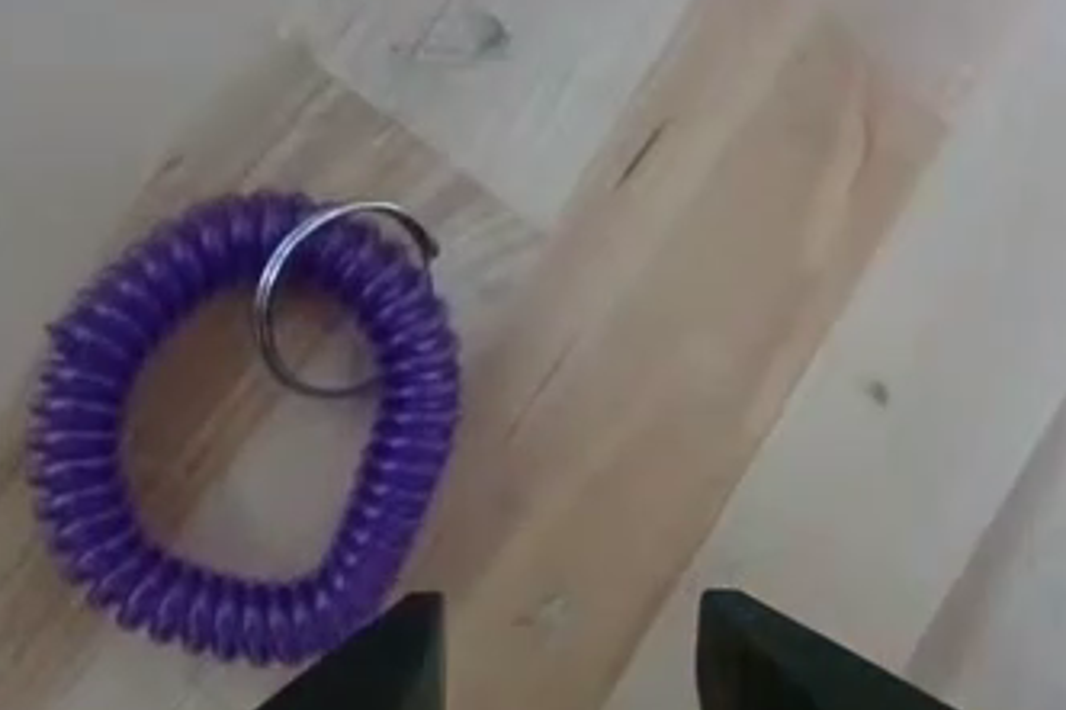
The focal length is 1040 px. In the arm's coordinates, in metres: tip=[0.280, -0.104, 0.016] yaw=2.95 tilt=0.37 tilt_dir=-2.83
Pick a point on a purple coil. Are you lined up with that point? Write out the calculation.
Purple coil: pixel (258, 618)
Spot straight below the gripper: (490, 554)
Offset right in the image: about -0.031 m
Offset up in the image: about -0.003 m
Image right, in the arm's axes = (cos(yaw), sin(yaw)) = (cos(2.95), sin(2.95)) = (-0.982, 0.190)
Image up, in the arm's axes = (-sin(yaw), cos(yaw)) = (-0.190, -0.982)
Move = offset right * image right + offset up * image up = -0.031 * (-0.982, 0.190) + (-0.003) * (-0.190, -0.982) = (0.031, -0.003) m
Goal = tip + move = (0.280, -0.104) + (0.031, -0.003) = (0.311, -0.107) m
Length of the move = sqrt(0.031^2 + (-0.003)^2) = 0.031 m
Lined up (within 0.02 m)? 0.031 >= 0.02, so no
